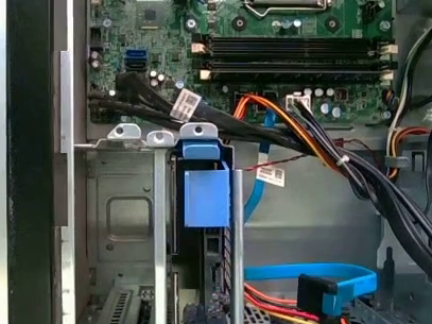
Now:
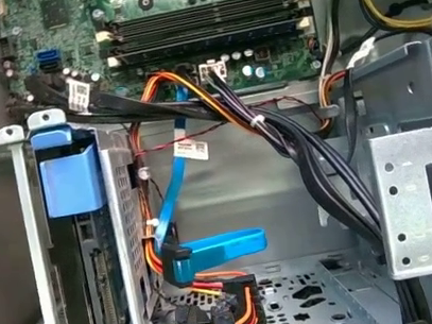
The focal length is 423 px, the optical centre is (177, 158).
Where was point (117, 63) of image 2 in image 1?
[207, 76]
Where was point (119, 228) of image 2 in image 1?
[240, 248]
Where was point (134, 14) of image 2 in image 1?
[226, 32]
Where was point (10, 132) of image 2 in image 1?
[159, 136]
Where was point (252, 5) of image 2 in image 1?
[339, 48]
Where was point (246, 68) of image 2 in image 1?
[324, 106]
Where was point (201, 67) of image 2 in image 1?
[287, 97]
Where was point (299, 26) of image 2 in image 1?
[383, 77]
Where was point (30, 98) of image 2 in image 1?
[111, 93]
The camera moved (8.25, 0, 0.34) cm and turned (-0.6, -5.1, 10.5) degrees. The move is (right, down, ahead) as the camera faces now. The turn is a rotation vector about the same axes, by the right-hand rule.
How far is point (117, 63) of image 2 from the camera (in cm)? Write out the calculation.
In image 1: (207, 76)
Lens distortion: small
With the camera's turn undone = (207, 76) rotated by (0.6, 5.1, -10.5) degrees = (229, 63)
Disparity in x = 229 - 117 = 112 px
Pixels from centre = 229 - 177 = 52 px
Depth = (focal length * move right - pixels from centre * move ahead) / disparity = (423 * 8.25 - 52 * 0.34) / 112 = (3489.75 - 17.68) / 112 = 3472.07 / 112 = 31.0 cm
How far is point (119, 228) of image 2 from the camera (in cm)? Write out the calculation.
In image 1: (240, 248)
Lens distortion: small
With the camera's turn undone = (240, 248) rotated by (0.6, 5.1, -10.5) degrees = (294, 228)
Disparity in x = 294 - 119 = 175 px
Pixels from centre = 294 - 177 = 117 px
Depth = (focal length * move right - pixels from centre * move ahead) / disparity = (423 * 8.25 - 117 * 0.34) / 175 = (3489.75 - 39.78) / 175 = 3449.97 / 175 = 19.7 cm
